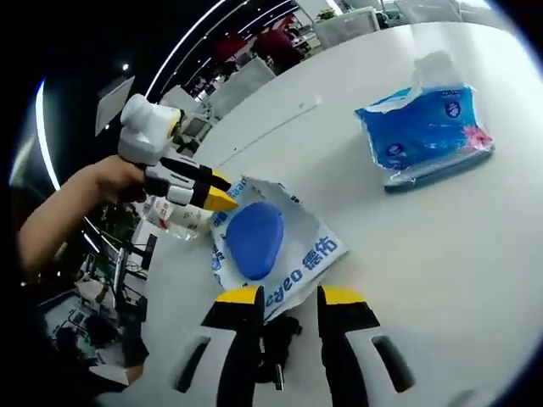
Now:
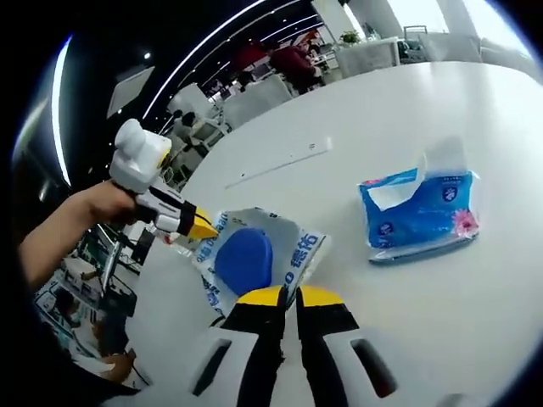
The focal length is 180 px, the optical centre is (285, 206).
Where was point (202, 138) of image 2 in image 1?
[193, 135]
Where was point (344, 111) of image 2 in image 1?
[330, 73]
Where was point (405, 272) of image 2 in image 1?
[428, 195]
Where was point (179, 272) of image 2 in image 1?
[180, 259]
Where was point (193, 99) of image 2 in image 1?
[178, 101]
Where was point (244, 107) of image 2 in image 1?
[230, 98]
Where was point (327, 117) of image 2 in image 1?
[313, 81]
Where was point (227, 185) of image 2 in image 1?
[221, 162]
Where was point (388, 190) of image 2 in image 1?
[386, 105]
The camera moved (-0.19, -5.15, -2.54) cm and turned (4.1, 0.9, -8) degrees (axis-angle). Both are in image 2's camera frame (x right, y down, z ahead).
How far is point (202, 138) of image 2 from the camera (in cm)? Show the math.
Match in image 1: (193, 135)
Lens distortion: too large to triangulate
Estimated depth: about 248.6 cm
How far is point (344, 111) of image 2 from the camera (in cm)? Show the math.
Match in image 1: (330, 73)
Lens distortion: too large to triangulate
Estimated depth: about 43.3 cm
